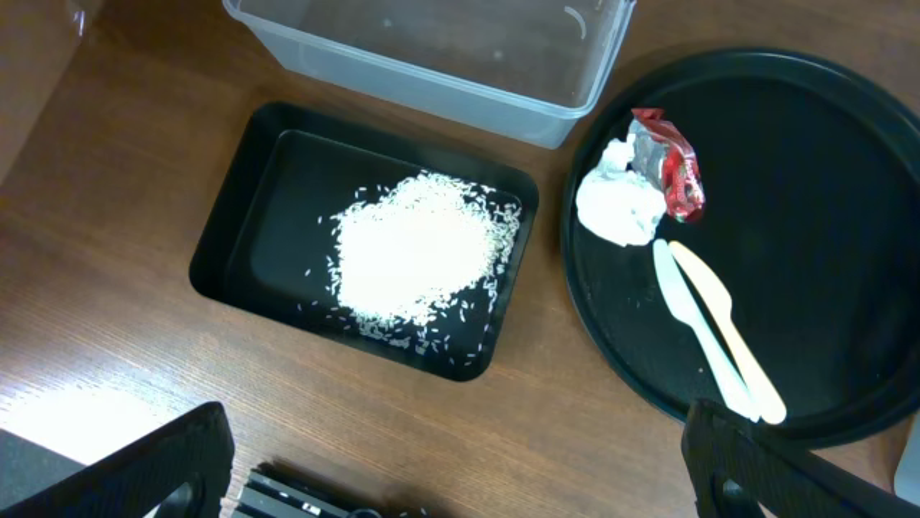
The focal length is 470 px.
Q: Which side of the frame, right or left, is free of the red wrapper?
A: left
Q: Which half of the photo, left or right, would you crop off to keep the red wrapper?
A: left
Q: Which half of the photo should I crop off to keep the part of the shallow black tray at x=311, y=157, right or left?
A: right
